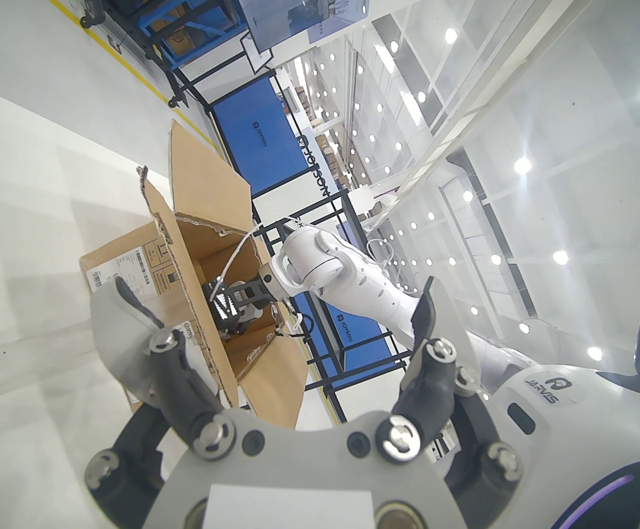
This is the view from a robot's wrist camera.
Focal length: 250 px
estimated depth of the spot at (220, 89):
10.8 feet
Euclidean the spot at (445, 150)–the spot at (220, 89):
13.3 feet
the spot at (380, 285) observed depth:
1.4 feet
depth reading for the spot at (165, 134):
6.7 feet
